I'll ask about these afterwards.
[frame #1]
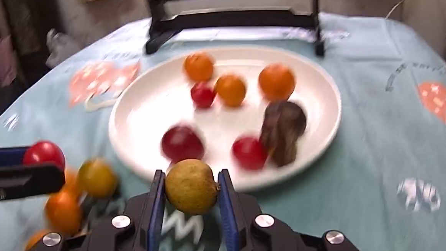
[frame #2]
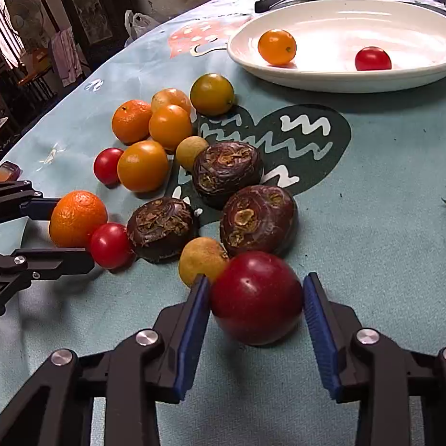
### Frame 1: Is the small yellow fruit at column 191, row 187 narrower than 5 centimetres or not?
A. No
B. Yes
B

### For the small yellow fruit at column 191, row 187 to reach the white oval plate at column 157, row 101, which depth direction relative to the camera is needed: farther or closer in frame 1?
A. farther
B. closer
A

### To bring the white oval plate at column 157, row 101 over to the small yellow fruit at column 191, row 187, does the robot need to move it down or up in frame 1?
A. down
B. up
A

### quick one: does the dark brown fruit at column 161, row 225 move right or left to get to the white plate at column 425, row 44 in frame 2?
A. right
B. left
A

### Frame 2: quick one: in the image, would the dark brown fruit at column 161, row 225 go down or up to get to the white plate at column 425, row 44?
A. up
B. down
A

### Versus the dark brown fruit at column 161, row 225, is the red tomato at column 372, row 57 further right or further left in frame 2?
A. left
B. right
B

